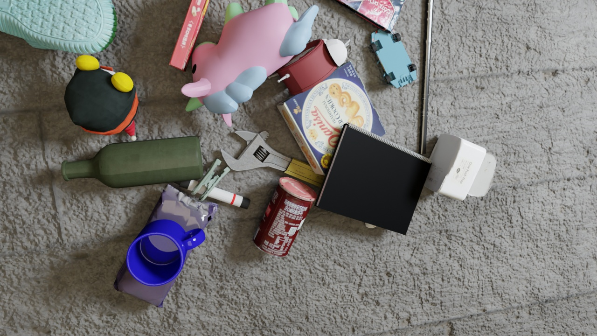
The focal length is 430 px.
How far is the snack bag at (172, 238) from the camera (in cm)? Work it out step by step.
Endpoints: (194, 199), (135, 297)
Actual size ~ 19.2 cm
Size in the image = sqrt((194 - 135)**2 + (297 - 199)**2) = 114 px
Depth = focal length * actual size / size in the image = 430 * 19.2 / 114 = 72.4 cm
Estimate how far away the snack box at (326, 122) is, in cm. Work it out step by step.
Endpoints: (295, 141), (368, 97)
Actual size ~ 14.7 cm
Size in the image = sqrt((368 - 295)**2 + (141 - 97)**2) = 85 px
Depth = focal length * actual size / size in the image = 430 * 14.7 / 85 = 74.4 cm
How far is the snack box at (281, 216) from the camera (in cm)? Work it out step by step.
Endpoints: (301, 181), (267, 253)
Actual size ~ 13.6 cm
Size in the image = sqrt((301 - 267)**2 + (253 - 181)**2) = 80 px
Depth = focal length * actual size / size in the image = 430 * 13.6 / 80 = 73.1 cm
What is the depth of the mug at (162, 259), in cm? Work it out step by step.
Endpoints: (180, 225), (137, 281)
Actual size ~ 10.7 cm
Size in the image = sqrt((180 - 137)**2 + (281 - 225)**2) = 71 px
Depth = focal length * actual size / size in the image = 430 * 10.7 / 71 = 64.8 cm
